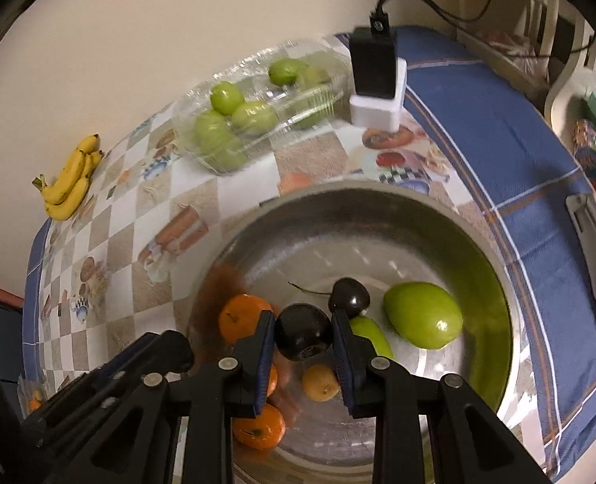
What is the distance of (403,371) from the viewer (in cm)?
7.0

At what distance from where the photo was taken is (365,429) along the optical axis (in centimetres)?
13.3

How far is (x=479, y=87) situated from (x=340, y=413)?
39.6 centimetres

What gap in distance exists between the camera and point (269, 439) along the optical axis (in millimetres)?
125

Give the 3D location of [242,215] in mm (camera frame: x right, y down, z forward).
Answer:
(-52, -25, 225)

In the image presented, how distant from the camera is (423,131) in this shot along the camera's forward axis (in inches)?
8.17

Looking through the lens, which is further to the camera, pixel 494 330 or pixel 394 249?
pixel 394 249

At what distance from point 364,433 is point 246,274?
153 mm

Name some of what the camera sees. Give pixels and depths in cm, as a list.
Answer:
- small yellow-brown fruit (320,382): 13.7 cm
- dark plum (304,332): 11.2 cm
- stem (309,291): 18.1 cm
- steel bowl (342,211): 18.0 cm

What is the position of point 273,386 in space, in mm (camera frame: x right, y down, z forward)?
(-17, 99, 148)

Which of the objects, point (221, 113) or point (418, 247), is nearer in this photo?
point (418, 247)

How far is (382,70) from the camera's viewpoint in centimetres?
16.5

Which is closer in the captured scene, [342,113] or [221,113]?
[342,113]

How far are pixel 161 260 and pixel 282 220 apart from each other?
148mm

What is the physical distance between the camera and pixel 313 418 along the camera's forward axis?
146 mm

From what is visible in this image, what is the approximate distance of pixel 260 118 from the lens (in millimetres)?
212

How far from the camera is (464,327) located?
13.7cm
